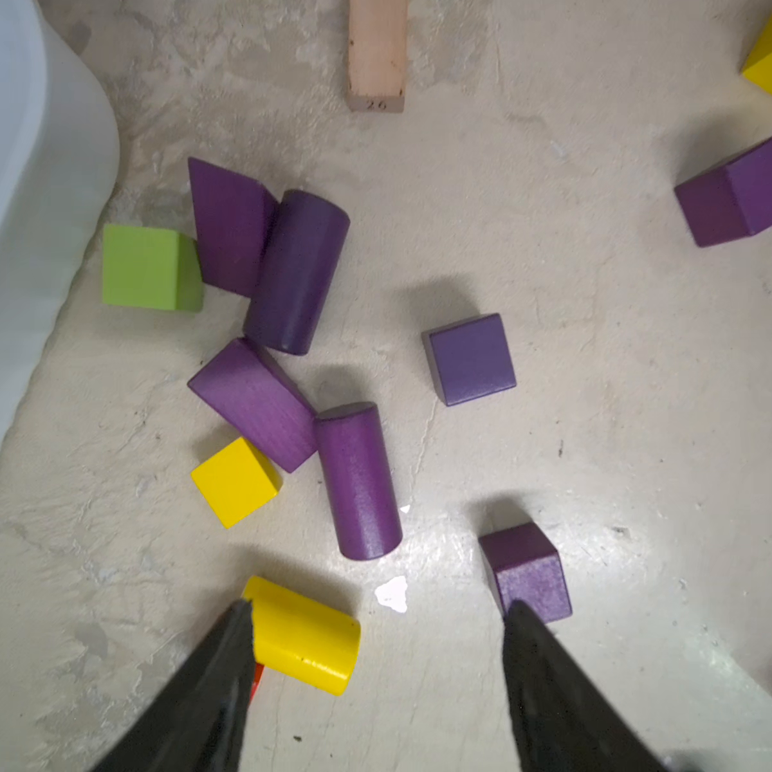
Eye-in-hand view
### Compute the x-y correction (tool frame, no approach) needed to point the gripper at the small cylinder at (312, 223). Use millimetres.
left by 27; up by 61

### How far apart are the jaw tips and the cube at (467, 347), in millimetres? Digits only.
107

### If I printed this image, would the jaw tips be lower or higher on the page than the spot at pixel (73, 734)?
Higher.

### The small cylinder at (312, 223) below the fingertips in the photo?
No.

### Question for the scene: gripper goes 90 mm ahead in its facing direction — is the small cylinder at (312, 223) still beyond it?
Yes.

